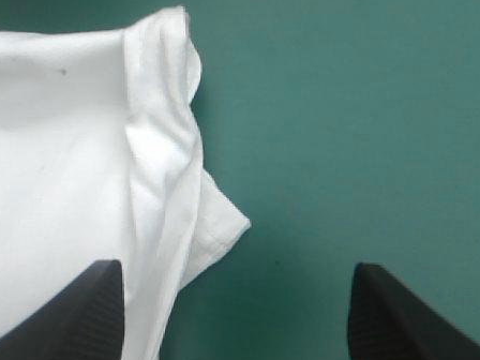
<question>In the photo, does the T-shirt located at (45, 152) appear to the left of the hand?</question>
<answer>Yes.</answer>
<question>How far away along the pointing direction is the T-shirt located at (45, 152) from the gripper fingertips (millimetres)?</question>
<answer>117 millimetres.</answer>
